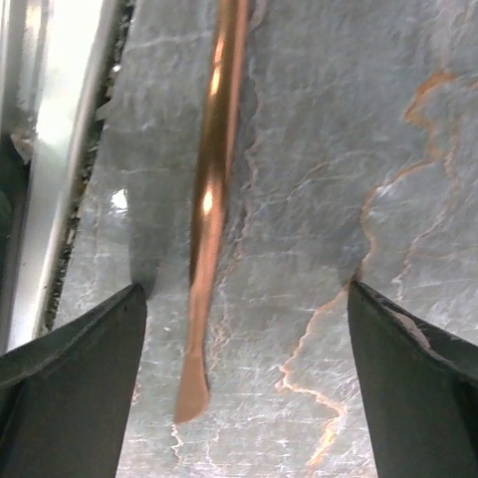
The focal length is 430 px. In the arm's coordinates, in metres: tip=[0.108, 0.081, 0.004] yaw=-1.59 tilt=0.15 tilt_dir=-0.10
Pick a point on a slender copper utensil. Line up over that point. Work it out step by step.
Slender copper utensil: pixel (230, 30)
Going straight down, the gripper lands at: (245, 290)
Gap right in the image ≈ -0.003 m
Gap up in the image ≈ 0.087 m
Image right, in the arm's axes = (cos(yaw), sin(yaw)) = (cos(-1.59), sin(-1.59)) = (-0.019, -1.000)
Image up, in the arm's axes = (-sin(yaw), cos(yaw)) = (1.000, -0.019)
Move = gap right × image right + gap up × image up = -0.003 × (-0.019, -1.000) + 0.087 × (1.000, -0.019) = (0.087, 0.001) m
Target = tip + move = (0.108, 0.081) + (0.087, 0.001) = (0.195, 0.082) m
Length of the move = √(0.087² + 0.001²) = 0.087 m
Lined up before the move (within 0.02 m)? 0.087 ≥ 0.02, so no
